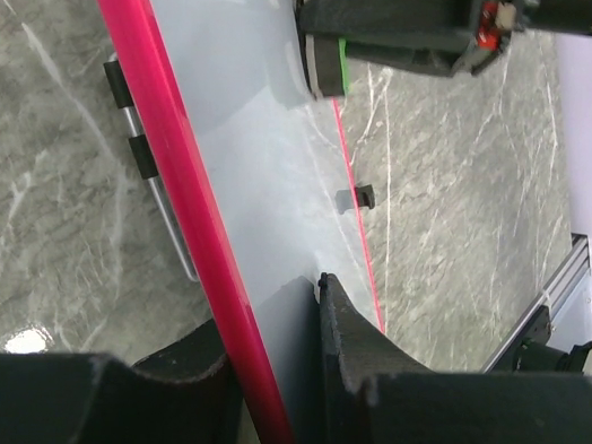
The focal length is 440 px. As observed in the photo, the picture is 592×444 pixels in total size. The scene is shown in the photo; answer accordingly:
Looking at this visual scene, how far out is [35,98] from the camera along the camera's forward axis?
245 millimetres

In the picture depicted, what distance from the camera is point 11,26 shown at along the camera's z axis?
0.236 m

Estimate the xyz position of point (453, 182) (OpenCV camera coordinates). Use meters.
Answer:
(0.181, -0.045, 0.501)

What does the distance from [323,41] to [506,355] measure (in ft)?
1.921

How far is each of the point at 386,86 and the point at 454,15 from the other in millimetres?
220

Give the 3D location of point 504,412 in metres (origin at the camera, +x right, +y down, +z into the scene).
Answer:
(0.015, 0.014, 0.031)

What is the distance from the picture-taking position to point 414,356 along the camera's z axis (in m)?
0.496

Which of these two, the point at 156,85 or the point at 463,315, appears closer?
the point at 156,85

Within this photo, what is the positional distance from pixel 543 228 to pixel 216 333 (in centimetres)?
70.9

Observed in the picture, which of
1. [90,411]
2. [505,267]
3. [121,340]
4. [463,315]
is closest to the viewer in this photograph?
[90,411]

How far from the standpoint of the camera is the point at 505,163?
570 mm

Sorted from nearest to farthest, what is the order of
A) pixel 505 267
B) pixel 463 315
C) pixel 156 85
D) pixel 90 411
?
pixel 90 411 < pixel 156 85 < pixel 463 315 < pixel 505 267

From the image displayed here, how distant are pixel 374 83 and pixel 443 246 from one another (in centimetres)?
21.1

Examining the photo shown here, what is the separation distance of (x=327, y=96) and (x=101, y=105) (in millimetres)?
136

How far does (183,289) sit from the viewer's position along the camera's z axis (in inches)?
12.30

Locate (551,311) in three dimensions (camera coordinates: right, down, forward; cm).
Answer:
(43.7, 15.2, 72.8)

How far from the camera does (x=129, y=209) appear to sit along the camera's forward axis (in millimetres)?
283

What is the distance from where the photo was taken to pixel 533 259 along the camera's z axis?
2.176 feet

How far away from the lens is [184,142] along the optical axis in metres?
0.071

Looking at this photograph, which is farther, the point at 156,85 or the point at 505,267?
the point at 505,267

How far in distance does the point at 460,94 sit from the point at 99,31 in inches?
14.76

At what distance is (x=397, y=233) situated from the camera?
17.65 inches

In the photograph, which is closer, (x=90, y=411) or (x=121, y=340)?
(x=90, y=411)
